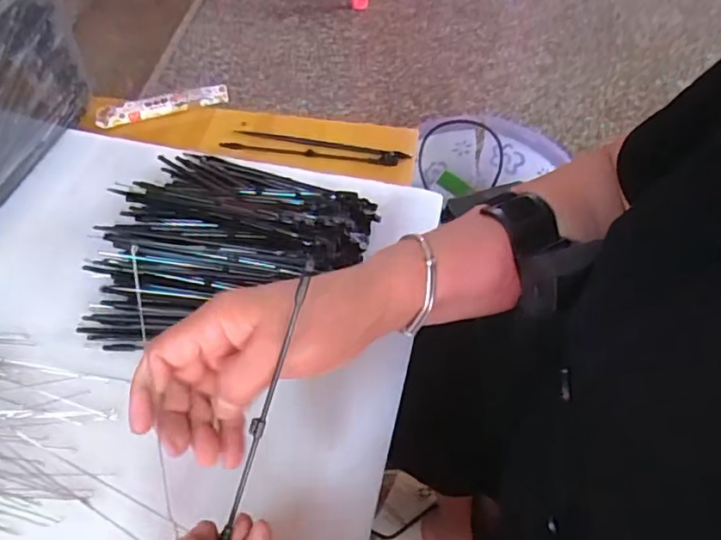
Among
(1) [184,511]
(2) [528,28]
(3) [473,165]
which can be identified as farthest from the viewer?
(2) [528,28]

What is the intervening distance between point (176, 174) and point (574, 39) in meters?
1.321

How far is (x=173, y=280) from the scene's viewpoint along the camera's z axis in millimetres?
427

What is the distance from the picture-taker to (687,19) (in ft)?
4.872

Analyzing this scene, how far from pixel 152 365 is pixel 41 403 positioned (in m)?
0.149

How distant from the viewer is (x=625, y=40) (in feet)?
4.729

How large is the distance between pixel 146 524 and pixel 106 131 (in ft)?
1.262

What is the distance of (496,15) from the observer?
5.028 ft

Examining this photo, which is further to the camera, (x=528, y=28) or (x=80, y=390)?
(x=528, y=28)

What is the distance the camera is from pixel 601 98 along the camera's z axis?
1328 mm

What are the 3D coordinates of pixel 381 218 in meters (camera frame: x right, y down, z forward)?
(0.018, -0.043, 0.475)

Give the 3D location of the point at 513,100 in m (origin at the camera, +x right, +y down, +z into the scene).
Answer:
(0.363, -0.404, 1.339)

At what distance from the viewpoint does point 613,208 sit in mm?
355

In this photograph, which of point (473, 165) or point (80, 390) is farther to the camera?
point (473, 165)

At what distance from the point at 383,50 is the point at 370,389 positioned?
1252 millimetres

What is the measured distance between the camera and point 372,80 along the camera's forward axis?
4.569ft

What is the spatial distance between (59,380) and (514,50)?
4.434 ft

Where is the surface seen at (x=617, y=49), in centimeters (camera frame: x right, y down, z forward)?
(64.9, -55.8, 142.4)

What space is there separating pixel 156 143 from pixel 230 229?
0.170m

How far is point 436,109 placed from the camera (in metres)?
1.334

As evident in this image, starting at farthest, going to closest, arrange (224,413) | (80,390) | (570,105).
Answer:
(570,105)
(80,390)
(224,413)

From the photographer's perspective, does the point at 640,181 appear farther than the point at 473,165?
No

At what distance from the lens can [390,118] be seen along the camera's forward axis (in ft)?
4.316
